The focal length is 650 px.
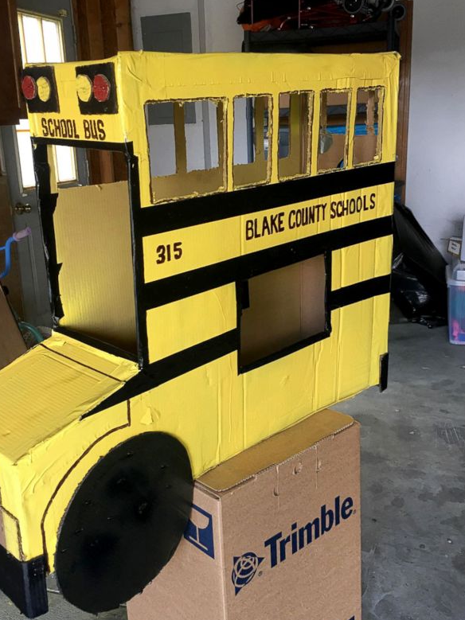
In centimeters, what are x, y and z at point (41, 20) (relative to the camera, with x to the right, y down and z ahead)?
(-117, -178, 395)

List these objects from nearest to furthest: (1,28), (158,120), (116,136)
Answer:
1. (116,136)
2. (1,28)
3. (158,120)

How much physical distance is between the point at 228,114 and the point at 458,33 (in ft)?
13.1

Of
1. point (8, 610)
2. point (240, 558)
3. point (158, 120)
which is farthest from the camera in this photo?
point (158, 120)

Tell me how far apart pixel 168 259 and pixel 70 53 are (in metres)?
3.75

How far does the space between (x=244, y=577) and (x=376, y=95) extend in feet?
3.47

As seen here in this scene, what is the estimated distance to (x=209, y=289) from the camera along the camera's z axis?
3.65ft

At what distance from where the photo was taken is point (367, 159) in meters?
1.40

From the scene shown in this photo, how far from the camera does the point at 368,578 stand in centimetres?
210

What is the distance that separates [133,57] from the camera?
0.90 metres

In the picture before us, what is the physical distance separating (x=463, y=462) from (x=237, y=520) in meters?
1.77

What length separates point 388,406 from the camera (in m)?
3.32

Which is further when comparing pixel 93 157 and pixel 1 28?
pixel 93 157

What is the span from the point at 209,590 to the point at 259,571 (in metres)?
0.12

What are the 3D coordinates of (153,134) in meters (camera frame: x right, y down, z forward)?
(-0.62, -1.38, 5.09)

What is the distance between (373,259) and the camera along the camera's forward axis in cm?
144

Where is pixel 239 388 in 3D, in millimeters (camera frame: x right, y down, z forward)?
(13, 149, 1221)

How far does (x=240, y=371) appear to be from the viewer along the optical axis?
1209 mm

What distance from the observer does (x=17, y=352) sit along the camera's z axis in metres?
2.81

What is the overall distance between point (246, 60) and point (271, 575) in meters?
1.08

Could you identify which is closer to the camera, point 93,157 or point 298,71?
point 298,71

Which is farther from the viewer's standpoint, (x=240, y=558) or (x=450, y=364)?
(x=450, y=364)

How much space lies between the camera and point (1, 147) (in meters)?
3.62
